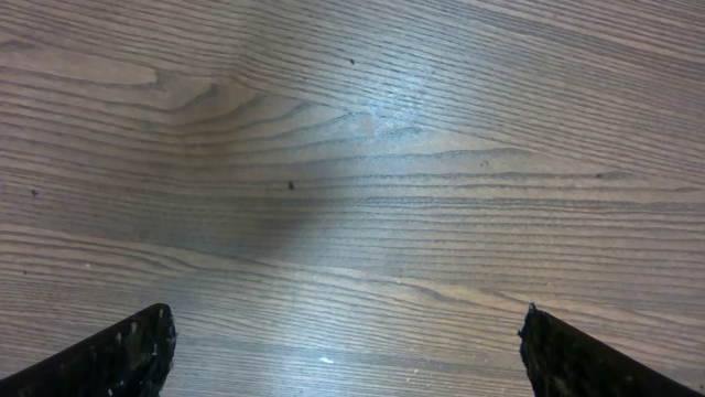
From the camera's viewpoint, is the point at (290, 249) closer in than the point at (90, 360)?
No
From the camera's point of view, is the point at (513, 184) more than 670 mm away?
No
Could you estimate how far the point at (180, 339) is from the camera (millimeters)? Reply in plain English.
The z-distance from the camera to the point at (180, 339) is 280 mm.
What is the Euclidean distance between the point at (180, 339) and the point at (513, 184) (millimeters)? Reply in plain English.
The real-world distance between the point at (180, 339) and the point at (513, 184) is approximately 292 mm.
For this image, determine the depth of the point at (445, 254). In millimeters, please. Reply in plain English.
The z-distance from the camera to the point at (445, 254) is 293 mm.
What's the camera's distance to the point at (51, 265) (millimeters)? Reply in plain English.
The range from the camera to the point at (51, 265) is 255 mm.
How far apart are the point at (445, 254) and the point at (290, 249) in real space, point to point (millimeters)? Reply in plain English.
The point at (445, 254) and the point at (290, 249) sit about 125 mm from each other.
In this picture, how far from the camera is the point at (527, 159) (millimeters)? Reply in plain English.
Looking through the camera, the point at (527, 159) is about 284 mm away.
